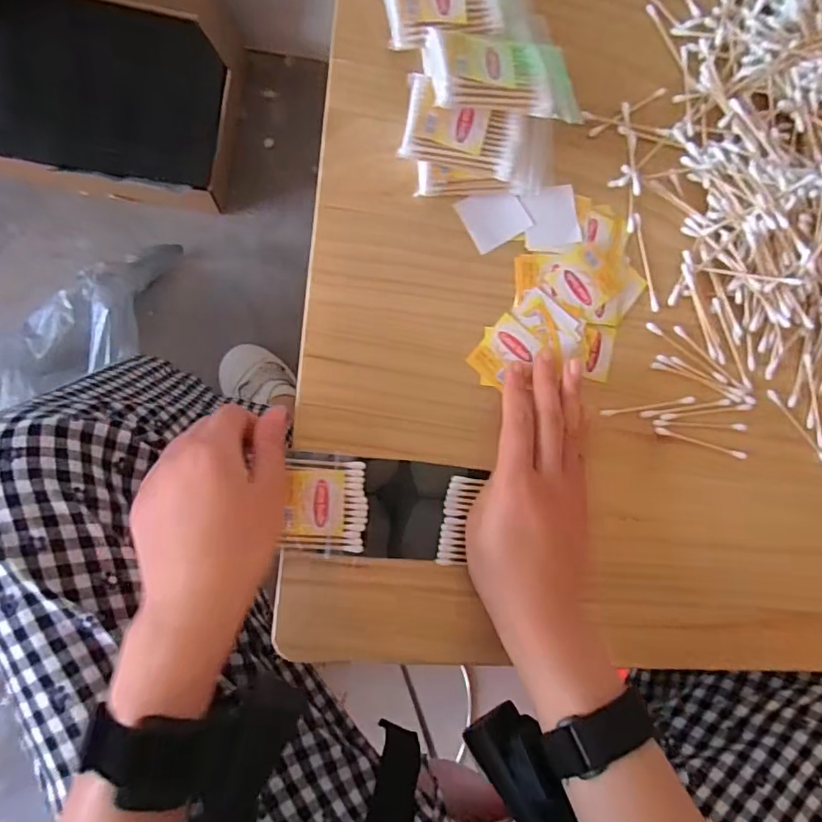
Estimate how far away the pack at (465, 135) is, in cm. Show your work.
Edges: (398, 149), (551, 149)
True size: about 9.7 cm
Apparent size = 551 - 398 = 153 px
Focal length: about 530 px
Depth = focal length * true size / apparent size = 530 * 9.7 / 153 = 33.6 cm
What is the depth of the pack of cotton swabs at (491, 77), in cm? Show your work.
Edges: (422, 66), (572, 86)
True size: about 9.4 cm
Apparent size = sqrt((572 - 422)^2 + (86 - 66)^2) = 151 px
Depth = focal length * true size / apparent size = 530 * 9.4 / 151 = 33.0 cm
